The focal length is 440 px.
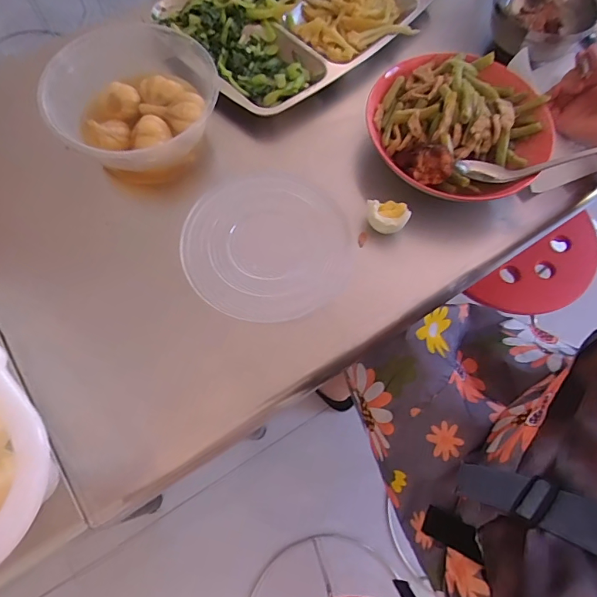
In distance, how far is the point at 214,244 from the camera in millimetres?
442

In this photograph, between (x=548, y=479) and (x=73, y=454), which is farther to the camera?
(x=73, y=454)

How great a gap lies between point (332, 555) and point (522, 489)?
0.81 meters

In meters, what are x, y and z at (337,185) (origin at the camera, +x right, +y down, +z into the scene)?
(0.045, -0.130, 0.506)

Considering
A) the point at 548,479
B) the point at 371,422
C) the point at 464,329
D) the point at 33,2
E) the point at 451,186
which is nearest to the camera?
the point at 548,479

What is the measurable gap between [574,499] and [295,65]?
19.84 inches

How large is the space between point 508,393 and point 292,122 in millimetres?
417

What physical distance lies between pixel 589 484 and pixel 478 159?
358mm

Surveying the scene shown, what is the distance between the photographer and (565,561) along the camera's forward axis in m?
0.22

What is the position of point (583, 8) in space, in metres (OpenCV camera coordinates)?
(0.355, -0.360, 0.548)

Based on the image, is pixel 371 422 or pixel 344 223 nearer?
pixel 344 223

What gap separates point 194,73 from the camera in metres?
0.52

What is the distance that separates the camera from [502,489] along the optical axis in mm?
286

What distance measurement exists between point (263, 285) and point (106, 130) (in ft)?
0.75

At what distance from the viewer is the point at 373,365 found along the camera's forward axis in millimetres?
538

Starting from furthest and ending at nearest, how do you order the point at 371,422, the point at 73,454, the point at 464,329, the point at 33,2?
1. the point at 33,2
2. the point at 464,329
3. the point at 371,422
4. the point at 73,454

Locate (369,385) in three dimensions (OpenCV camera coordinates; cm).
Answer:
(8.9, 10.8, 54.8)

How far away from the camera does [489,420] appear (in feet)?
1.70

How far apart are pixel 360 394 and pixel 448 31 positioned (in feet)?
1.85

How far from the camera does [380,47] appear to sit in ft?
1.76

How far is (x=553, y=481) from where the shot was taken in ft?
0.84

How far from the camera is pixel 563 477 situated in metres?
0.25

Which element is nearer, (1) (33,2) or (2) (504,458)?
(2) (504,458)
